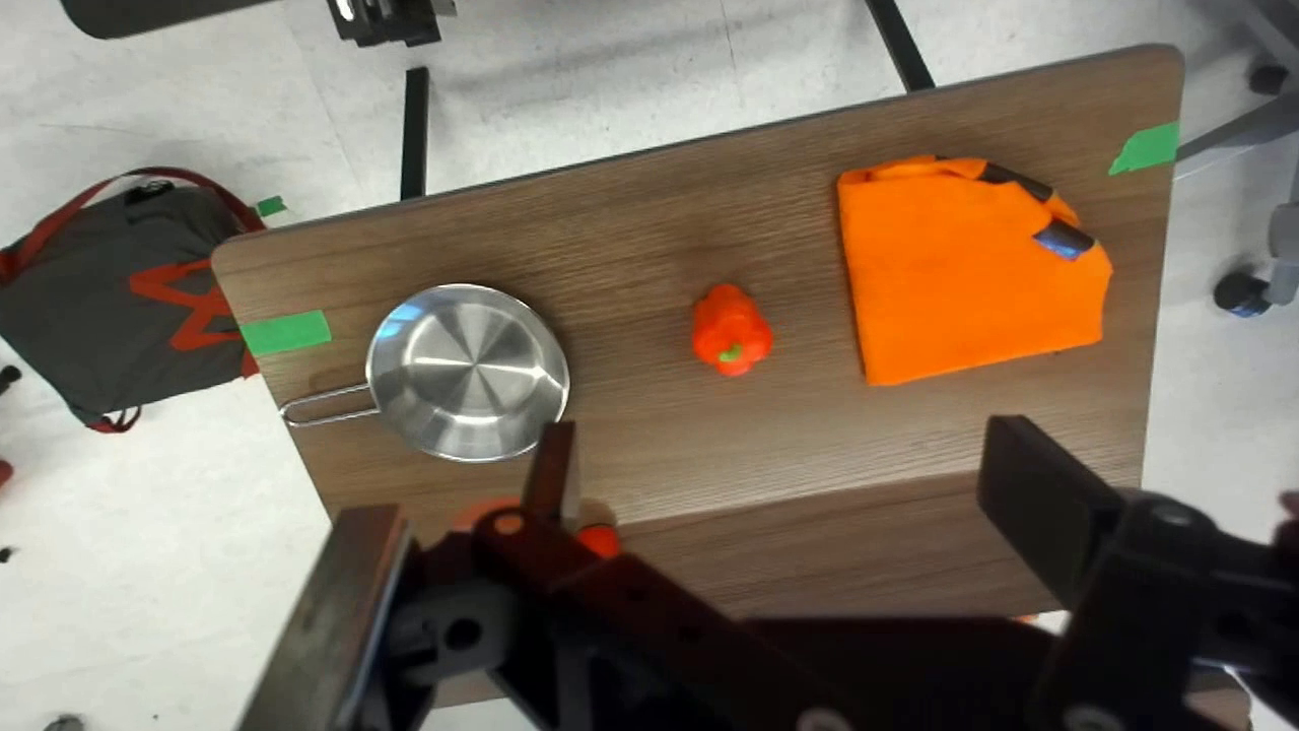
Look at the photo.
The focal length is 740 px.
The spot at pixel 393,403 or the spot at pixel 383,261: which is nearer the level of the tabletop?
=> The spot at pixel 383,261 is lower.
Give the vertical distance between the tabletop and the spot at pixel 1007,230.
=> Its height is 1.7 centimetres.
